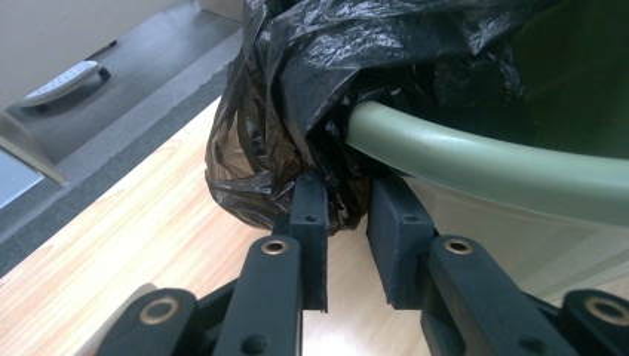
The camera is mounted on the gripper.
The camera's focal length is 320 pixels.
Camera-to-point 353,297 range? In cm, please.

24 cm.

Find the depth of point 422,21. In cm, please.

9 cm.

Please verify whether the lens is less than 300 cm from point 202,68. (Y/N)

Y.

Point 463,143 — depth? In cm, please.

7 cm.

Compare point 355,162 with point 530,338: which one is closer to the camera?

Point 530,338.

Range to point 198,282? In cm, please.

27 cm.

